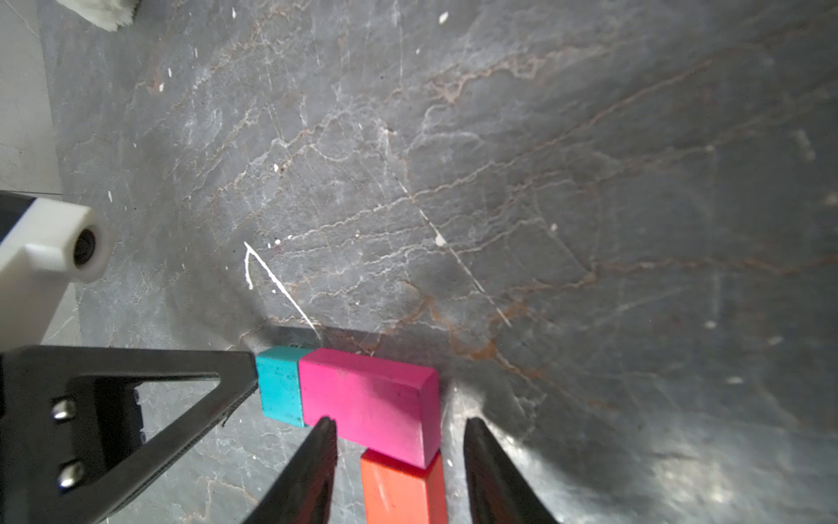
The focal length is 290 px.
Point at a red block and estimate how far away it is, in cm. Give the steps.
Location: (403, 490)
Edge pixels: (362, 486), (444, 486)
Size in the image = 444 - 362 = 82 px
Physical size ≈ 3.1 cm
Depth = focal length · physical size / size in the image = 290 · 3.1 / 82 = 11.0 cm
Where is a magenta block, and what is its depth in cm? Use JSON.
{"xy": [366, 399], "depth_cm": 11.0}
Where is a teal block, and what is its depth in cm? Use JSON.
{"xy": [280, 385], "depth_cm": 13.5}
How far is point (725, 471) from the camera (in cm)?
7.4
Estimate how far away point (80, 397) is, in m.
0.109
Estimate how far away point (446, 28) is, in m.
0.099
